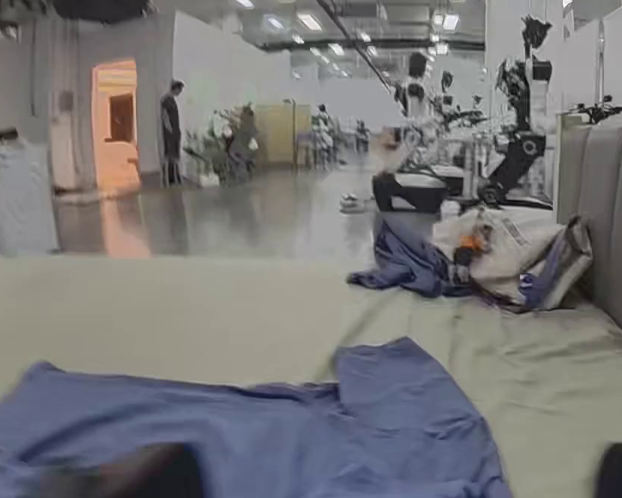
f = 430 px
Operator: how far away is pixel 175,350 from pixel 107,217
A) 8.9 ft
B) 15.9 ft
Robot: B) 15.9 ft
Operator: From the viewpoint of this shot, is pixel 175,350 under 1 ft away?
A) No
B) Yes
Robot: A) No
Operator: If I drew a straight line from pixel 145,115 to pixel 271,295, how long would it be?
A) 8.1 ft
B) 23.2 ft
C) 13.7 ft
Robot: B) 23.2 ft
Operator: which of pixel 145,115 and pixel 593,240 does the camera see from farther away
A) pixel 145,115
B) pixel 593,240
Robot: A) pixel 145,115
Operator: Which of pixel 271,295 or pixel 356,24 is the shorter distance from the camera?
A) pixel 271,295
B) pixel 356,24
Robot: A) pixel 271,295
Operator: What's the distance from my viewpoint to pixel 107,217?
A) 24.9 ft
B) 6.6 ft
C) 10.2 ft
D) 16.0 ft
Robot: D) 16.0 ft
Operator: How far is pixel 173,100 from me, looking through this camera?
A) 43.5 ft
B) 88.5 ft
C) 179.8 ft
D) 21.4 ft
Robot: D) 21.4 ft
